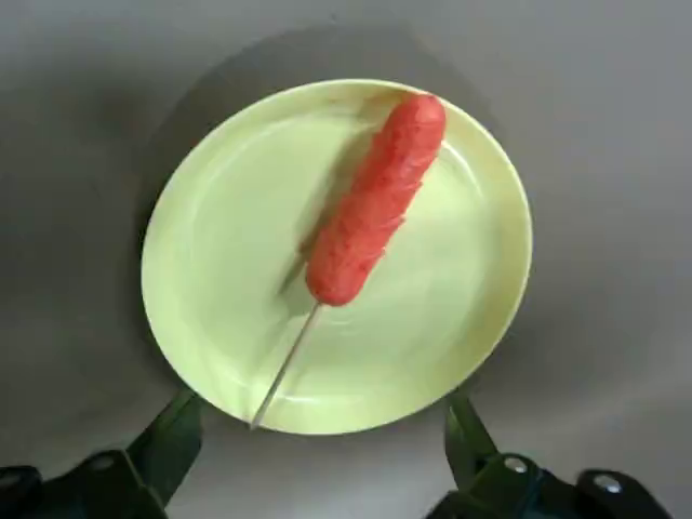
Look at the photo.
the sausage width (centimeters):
2.4
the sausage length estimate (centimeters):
9.5
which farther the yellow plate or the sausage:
yellow plate
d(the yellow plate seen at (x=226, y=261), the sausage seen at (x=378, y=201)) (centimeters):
7.6
